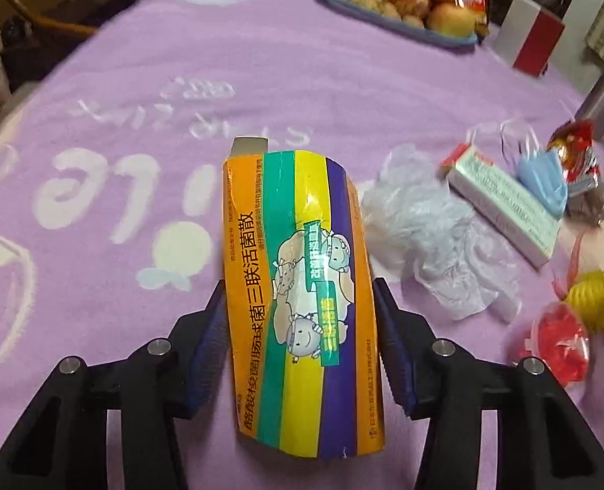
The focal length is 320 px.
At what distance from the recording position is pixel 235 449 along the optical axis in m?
0.111

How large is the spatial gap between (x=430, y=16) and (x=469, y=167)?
37.7 cm

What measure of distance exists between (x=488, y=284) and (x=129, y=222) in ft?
0.709

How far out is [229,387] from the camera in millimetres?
124

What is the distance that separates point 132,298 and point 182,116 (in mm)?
136

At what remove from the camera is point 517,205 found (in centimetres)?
18.7

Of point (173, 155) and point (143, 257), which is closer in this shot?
point (143, 257)

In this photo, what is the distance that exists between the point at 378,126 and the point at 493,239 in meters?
0.124

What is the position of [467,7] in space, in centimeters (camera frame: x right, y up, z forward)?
(28.2, 38.7, 36.1)

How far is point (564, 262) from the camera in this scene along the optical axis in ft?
0.642

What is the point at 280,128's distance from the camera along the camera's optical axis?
8.34 inches

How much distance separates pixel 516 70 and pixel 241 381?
0.651 m

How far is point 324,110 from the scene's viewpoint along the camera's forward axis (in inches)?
9.13

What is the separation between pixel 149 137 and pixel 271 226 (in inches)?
5.53

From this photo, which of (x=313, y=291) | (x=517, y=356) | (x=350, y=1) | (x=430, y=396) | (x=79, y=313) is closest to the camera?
(x=430, y=396)

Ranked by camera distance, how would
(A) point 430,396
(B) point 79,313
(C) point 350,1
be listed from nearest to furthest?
1. (A) point 430,396
2. (B) point 79,313
3. (C) point 350,1

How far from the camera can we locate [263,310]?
3.92 inches

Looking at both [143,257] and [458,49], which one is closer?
[143,257]

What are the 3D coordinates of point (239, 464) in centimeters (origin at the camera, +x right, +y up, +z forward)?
(-2.6, -9.3, 10.7)

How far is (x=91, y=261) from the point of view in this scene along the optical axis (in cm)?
13.9

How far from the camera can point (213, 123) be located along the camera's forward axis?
203mm

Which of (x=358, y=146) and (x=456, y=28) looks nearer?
(x=358, y=146)

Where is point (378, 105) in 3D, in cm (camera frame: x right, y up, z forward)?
(6.7, 11.9, 24.8)
